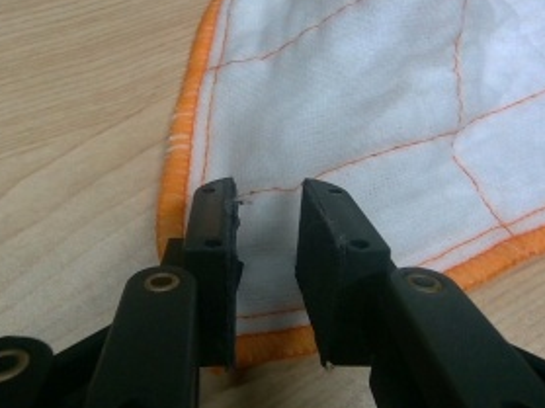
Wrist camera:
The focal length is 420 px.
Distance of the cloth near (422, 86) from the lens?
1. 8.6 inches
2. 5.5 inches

2. 5.5 inches

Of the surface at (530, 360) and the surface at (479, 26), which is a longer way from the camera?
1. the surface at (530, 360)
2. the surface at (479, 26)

2. the surface at (479, 26)

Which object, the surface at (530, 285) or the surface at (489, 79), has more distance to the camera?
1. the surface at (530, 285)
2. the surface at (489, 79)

2. the surface at (489, 79)

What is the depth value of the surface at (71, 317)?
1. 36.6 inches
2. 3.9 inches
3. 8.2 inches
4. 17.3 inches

2. 3.9 inches

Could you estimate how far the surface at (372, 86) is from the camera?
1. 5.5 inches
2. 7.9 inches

1. 5.5 inches

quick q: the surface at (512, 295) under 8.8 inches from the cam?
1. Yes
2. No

1. Yes

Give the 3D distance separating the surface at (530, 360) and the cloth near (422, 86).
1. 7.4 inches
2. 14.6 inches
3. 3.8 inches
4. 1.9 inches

3. 3.8 inches

